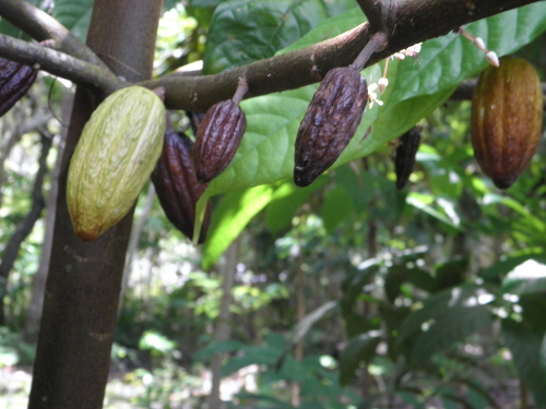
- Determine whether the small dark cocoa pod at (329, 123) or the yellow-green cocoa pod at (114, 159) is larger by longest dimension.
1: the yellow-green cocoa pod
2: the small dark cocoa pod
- 1
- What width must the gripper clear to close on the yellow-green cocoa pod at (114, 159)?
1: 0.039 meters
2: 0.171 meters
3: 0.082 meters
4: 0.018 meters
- 3
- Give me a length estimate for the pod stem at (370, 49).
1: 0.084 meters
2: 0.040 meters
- 2
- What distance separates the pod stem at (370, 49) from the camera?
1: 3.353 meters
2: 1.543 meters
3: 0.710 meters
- 3
